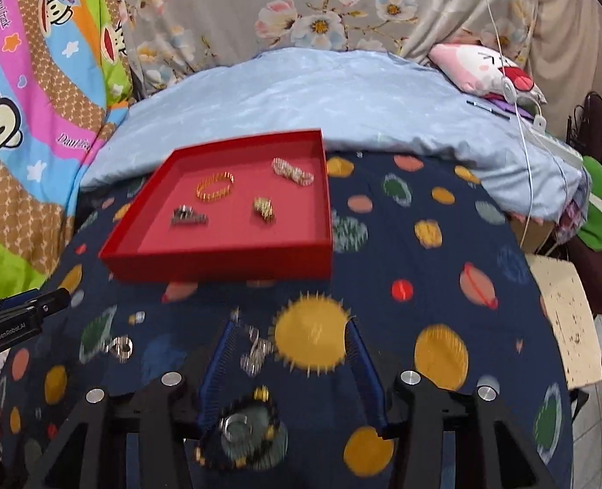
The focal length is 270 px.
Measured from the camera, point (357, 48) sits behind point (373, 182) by 0.544 m.
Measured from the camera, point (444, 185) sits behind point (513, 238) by 0.081 m.
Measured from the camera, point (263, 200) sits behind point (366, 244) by 0.042 m.
